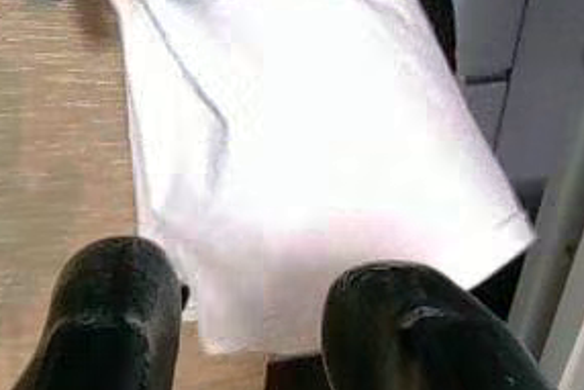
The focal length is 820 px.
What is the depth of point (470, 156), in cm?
35.4
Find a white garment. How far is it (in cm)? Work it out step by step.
Location: (309, 145)
Opposite edges: (132, 158), (429, 26)
Size in pixels = √((429 − 132)² + (158 − 26)²) = 325 px
Real size ≈ 14.1 cm
Depth = focal length × real size / size in pixels = 820 × 14.1 / 325 = 35.6 cm
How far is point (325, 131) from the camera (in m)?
0.348
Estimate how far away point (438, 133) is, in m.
0.349
